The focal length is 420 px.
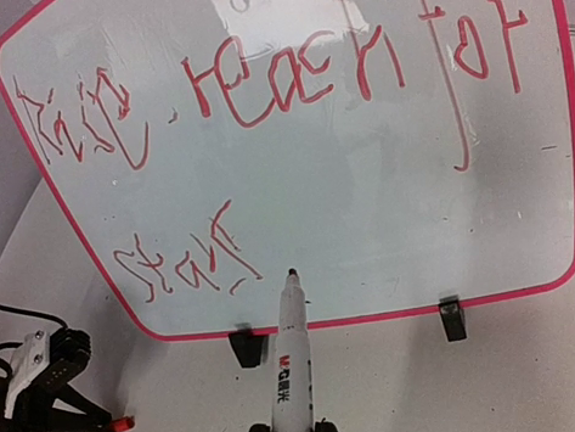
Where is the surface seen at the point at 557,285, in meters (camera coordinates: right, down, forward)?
(0.175, 0.044, 0.231)

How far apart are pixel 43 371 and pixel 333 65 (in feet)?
0.925

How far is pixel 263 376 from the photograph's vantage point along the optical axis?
1.037 ft

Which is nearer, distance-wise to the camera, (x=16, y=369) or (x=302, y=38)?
(x=302, y=38)

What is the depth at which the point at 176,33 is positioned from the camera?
20.6 centimetres

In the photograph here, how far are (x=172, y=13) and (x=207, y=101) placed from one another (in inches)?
2.08

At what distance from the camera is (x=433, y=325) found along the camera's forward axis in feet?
0.928

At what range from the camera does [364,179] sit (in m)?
0.228

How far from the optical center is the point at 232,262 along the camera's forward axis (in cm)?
28.2

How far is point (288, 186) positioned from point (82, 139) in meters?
0.145

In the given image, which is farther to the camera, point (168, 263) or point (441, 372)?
point (168, 263)

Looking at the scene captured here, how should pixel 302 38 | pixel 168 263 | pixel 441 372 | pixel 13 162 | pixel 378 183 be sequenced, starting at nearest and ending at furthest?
pixel 302 38
pixel 378 183
pixel 441 372
pixel 168 263
pixel 13 162

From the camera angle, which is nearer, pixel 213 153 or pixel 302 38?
pixel 302 38

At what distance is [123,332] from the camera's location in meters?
0.401

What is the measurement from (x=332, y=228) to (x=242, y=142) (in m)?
0.073

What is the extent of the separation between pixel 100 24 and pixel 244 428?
0.299m

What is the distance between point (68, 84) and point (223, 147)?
0.114m

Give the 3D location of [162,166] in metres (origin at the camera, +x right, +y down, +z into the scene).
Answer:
(-0.078, -0.031, 0.254)

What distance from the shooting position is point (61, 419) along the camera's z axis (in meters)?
0.288

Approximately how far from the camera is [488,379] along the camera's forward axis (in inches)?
9.67

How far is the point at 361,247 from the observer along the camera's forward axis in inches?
9.92

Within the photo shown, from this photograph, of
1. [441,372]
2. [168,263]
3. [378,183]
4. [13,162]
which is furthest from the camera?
[13,162]

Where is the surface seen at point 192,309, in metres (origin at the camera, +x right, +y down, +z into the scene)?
(-0.074, 0.073, 0.318)
